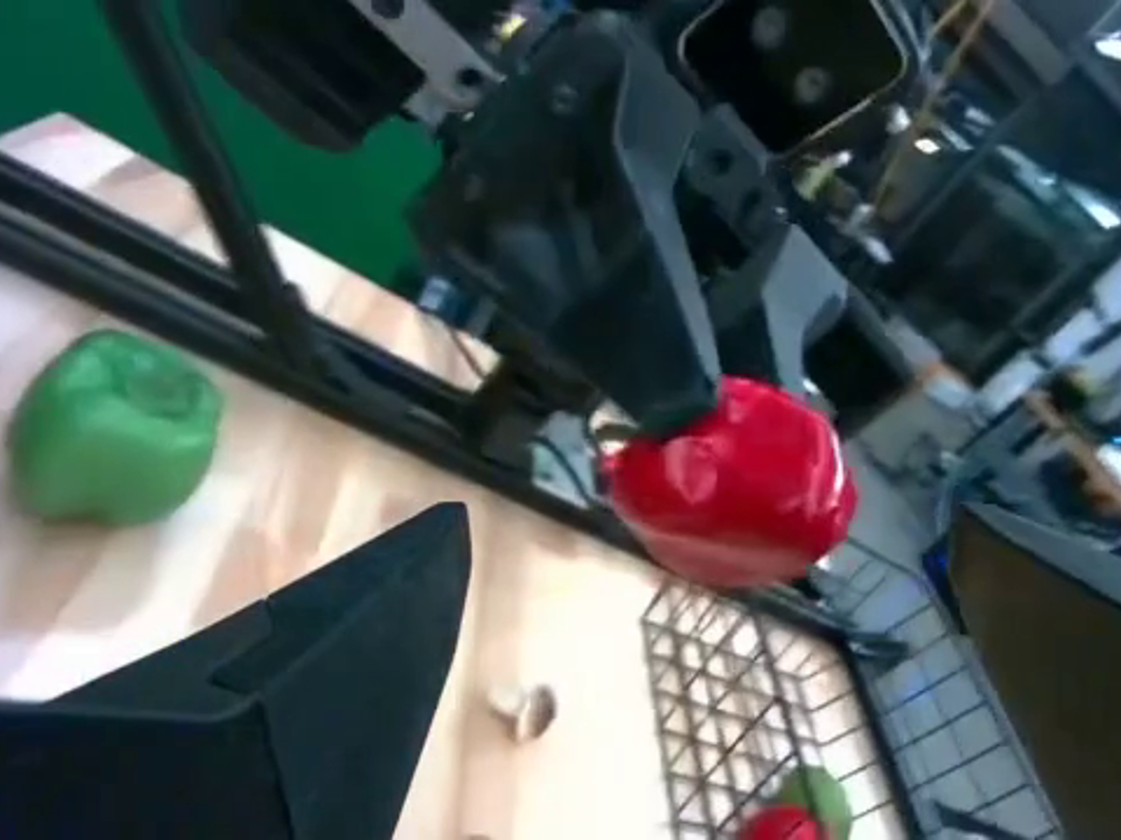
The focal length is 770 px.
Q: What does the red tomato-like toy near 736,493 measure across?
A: ~3.2cm.
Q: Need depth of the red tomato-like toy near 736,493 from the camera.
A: ~10.4cm.
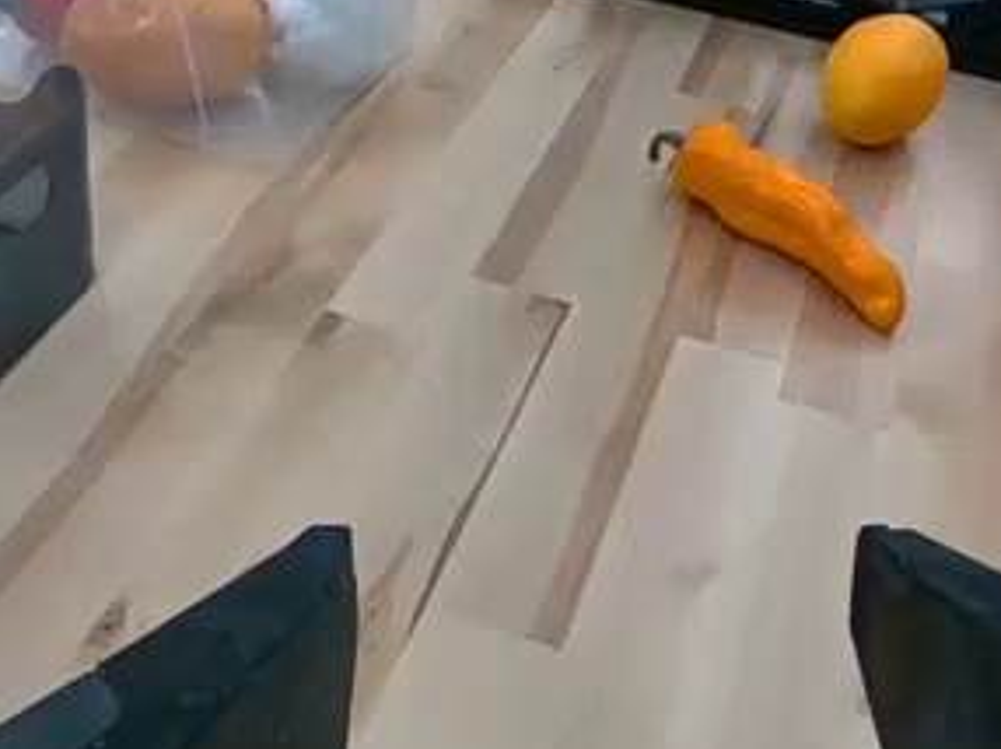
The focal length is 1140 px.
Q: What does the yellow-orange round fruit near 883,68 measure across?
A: ~5.4cm.
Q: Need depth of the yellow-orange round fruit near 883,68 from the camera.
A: ~53.0cm.
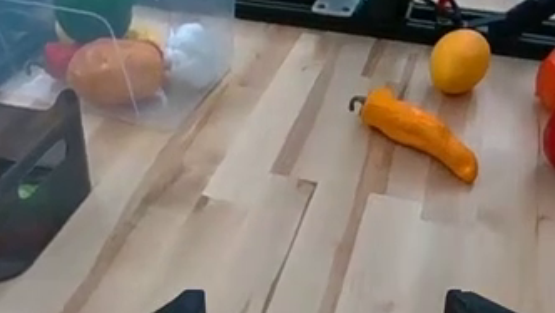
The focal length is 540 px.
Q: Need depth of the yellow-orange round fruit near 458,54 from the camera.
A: ~52.6cm.
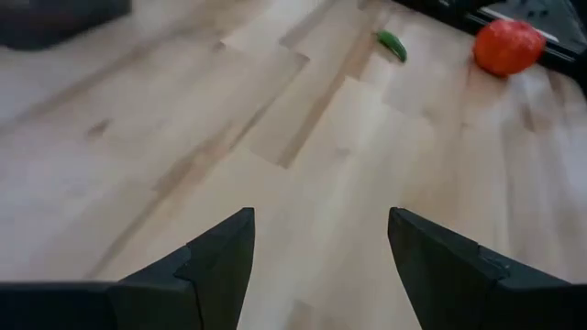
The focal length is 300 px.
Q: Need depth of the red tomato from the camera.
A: ~37.5cm.
